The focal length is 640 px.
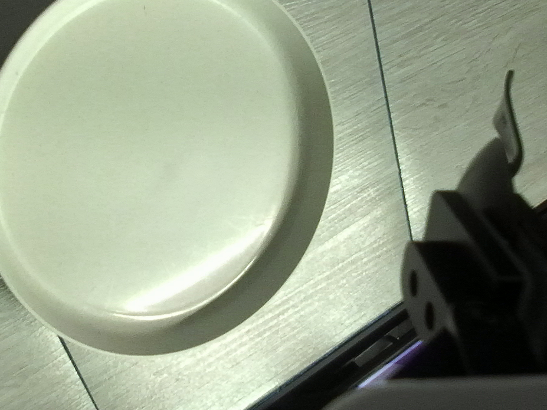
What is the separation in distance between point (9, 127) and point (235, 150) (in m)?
0.156

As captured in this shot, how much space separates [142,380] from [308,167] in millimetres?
198

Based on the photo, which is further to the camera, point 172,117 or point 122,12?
point 172,117

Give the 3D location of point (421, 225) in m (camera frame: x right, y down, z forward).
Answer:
(0.132, 0.019, 0.586)

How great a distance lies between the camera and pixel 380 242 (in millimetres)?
561

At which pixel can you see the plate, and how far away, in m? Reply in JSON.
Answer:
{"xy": [143, 158], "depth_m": 0.409}

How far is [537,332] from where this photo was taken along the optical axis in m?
0.129

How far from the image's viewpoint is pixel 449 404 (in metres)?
0.078

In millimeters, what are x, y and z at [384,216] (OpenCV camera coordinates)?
(94, 10, 557)

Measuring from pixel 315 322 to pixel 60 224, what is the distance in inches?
9.54

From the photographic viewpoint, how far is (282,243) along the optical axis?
0.482m

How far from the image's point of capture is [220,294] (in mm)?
466

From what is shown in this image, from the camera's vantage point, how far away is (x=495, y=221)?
0.491 ft

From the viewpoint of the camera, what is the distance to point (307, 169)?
1.578 feet

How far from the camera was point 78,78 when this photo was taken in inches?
14.63

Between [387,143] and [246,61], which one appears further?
[387,143]

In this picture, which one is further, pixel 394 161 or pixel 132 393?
pixel 394 161

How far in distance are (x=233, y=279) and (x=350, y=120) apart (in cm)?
15.5
